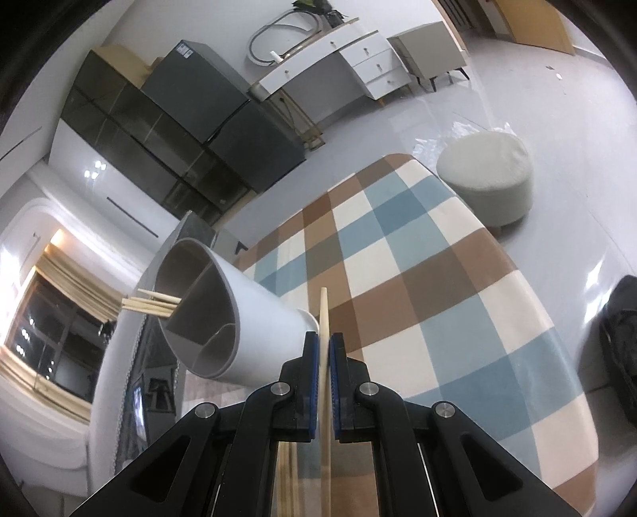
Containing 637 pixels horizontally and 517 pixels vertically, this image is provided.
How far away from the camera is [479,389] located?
151 millimetres

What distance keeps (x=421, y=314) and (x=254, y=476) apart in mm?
209

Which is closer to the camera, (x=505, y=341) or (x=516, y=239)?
(x=505, y=341)

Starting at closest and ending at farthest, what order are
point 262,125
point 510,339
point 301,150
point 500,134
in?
point 510,339
point 500,134
point 262,125
point 301,150

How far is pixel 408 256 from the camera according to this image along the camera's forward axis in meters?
0.265

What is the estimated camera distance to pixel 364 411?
0.073m

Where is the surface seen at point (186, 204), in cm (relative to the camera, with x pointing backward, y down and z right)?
(-197.9, -67.6, -129.3)

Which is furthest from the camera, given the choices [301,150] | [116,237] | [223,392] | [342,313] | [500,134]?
[116,237]

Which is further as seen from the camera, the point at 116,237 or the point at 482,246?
the point at 116,237

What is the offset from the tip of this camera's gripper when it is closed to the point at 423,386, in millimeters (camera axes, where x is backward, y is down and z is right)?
(-54, 57, 83)

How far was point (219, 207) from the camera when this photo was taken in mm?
2071

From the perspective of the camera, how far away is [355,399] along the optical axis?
0.078 m

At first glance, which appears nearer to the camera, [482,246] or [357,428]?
[357,428]

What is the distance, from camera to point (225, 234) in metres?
1.213

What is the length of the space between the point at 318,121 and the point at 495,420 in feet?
7.937

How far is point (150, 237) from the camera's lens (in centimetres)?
217.9

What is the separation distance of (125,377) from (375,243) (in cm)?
80.8

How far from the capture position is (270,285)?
41.0 cm

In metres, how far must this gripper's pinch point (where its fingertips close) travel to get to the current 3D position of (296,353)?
0.117

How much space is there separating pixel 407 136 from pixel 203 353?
1343mm

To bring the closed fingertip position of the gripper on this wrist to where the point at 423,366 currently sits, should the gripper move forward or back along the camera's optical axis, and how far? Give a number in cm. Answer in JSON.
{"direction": "forward", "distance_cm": 6.3}

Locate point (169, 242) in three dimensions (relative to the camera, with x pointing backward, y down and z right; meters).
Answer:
(-1.024, -0.165, -0.760)

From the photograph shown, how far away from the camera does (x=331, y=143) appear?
1.640 metres

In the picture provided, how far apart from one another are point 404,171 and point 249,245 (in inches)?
51.55

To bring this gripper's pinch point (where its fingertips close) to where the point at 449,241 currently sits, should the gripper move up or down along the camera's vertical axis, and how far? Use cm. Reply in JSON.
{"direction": "up", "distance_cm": 7.4}

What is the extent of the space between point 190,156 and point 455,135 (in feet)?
6.246

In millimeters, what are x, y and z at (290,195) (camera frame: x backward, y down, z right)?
(-1525, -523, -216)
